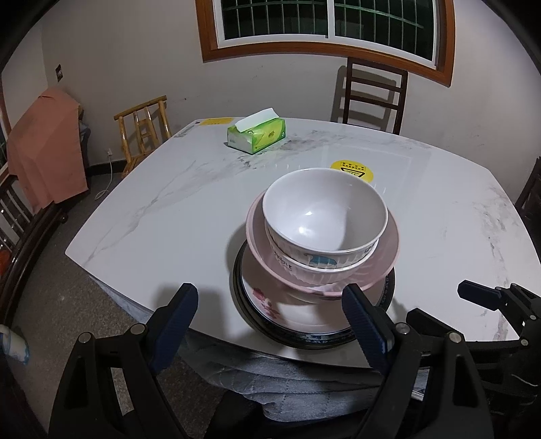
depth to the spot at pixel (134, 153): 1.483 meters
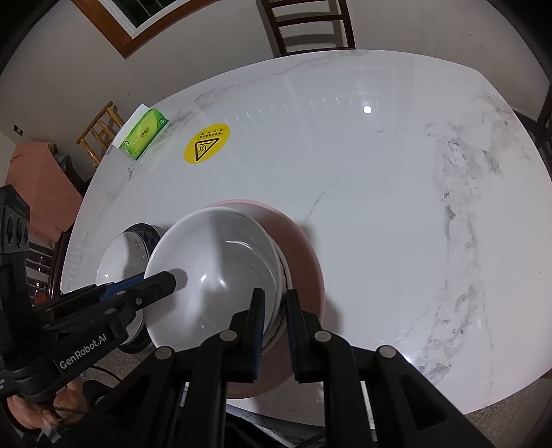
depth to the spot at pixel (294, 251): 0.140 meters
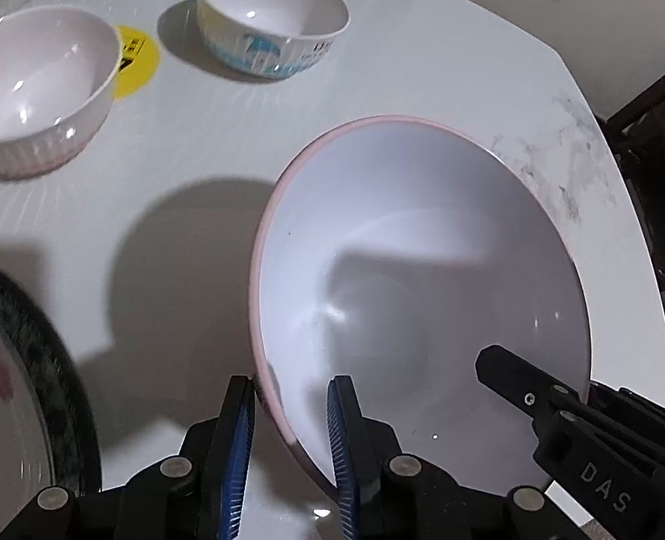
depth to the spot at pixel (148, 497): 0.062 meters
